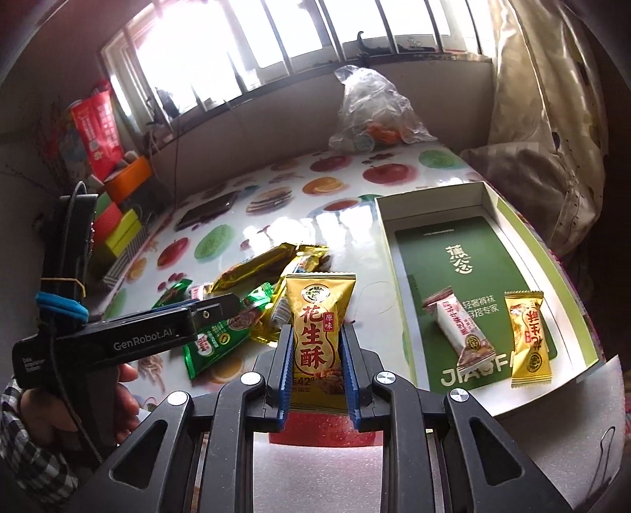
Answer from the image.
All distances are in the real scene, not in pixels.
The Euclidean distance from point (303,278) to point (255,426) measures nine centimetres.
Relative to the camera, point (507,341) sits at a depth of fourteen centimetres.
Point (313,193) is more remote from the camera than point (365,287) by eighteen centimetres.
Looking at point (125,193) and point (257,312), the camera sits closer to point (257,312).
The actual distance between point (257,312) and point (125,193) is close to sixty-three centimetres.
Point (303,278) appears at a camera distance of fourteen centimetres.
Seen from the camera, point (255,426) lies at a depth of six centimetres.
